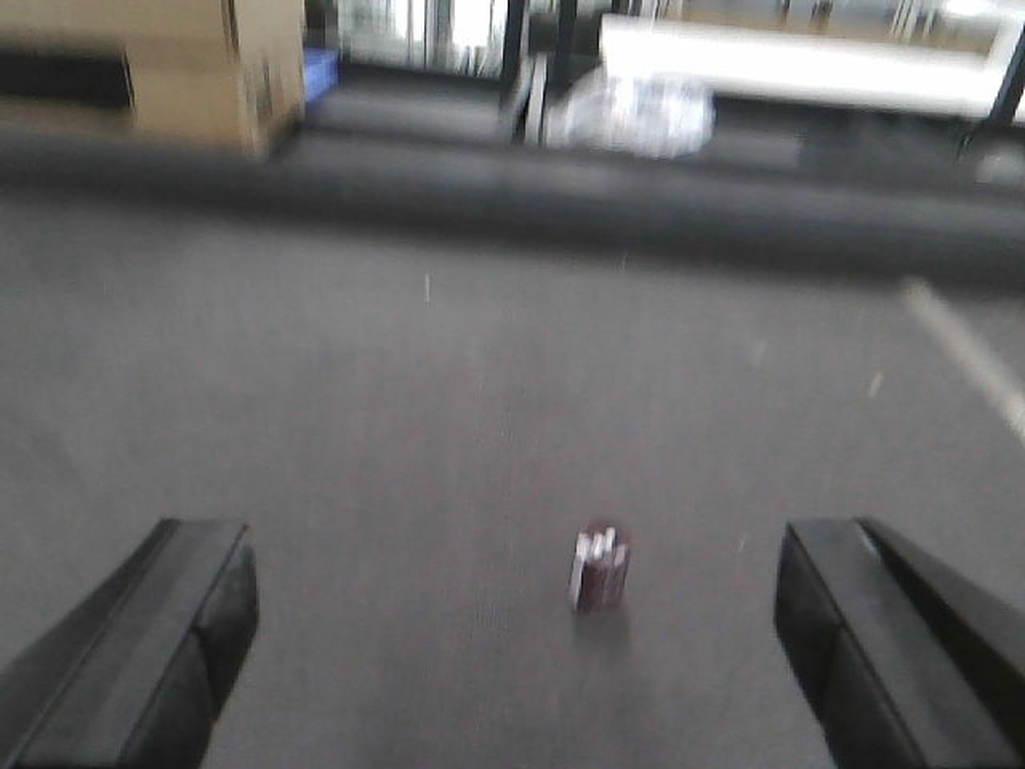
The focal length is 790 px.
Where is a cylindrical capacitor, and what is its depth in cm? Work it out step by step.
Position in the image: (602, 540)
Opposite edges: (574, 563), (625, 571)
Apparent size = sqrt((625 - 574)^2 + (571 - 563)^2) = 52 px
Physical size: about 3.0 cm
Depth = focal length * physical size / apparent size = 790 * 3.0 / 52 = 45.6 cm
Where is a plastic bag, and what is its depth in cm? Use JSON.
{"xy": [652, 116], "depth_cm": 149.9}
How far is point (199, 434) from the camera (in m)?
0.549
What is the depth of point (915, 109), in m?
1.726
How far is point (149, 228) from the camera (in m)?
0.815
